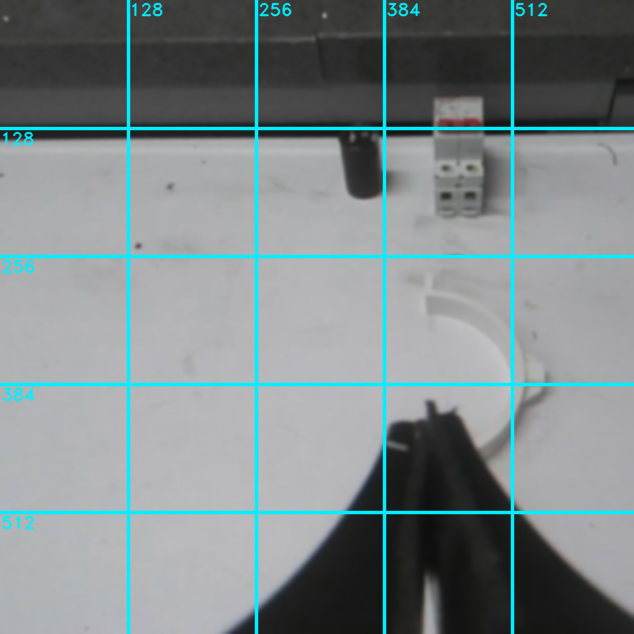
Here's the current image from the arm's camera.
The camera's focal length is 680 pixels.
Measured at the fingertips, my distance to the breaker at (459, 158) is 0.391 meters.
